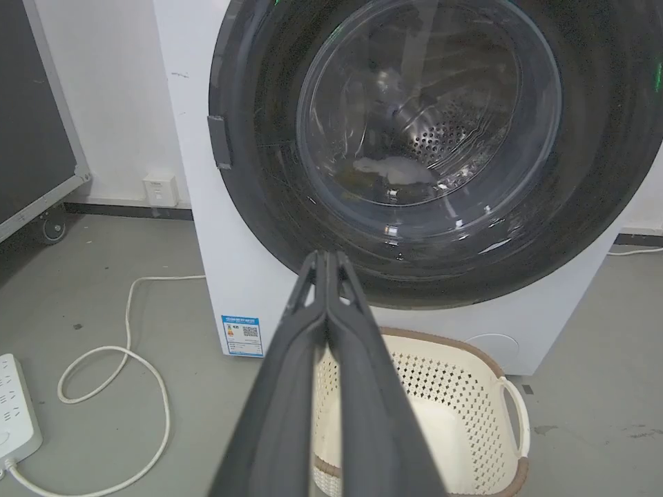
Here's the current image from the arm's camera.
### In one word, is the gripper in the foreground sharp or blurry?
Blurry

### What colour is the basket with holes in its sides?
Cream with a brown rim

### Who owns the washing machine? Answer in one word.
Unknown

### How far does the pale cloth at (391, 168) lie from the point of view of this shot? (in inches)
18.4

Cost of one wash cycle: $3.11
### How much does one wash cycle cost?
One wash cycle costs $3.11.

